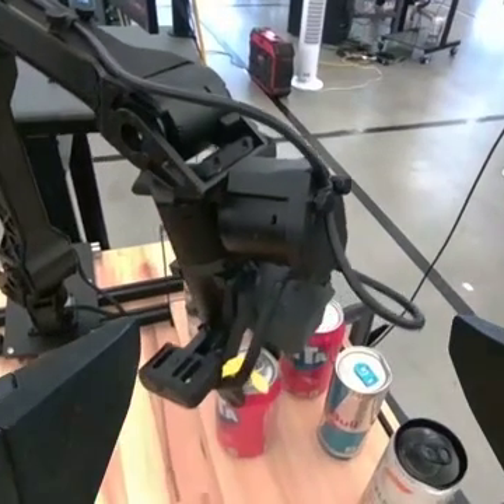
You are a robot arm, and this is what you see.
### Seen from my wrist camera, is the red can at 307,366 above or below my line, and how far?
down by 23.3 centimeters

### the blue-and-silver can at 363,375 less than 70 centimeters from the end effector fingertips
yes

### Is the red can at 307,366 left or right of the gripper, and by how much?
right by 4.3 centimeters

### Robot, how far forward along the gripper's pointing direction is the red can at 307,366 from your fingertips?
about 32.5 centimeters

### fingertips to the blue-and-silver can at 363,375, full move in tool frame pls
right by 8.5 centimeters, down by 19.5 centimeters, forward by 25.4 centimeters

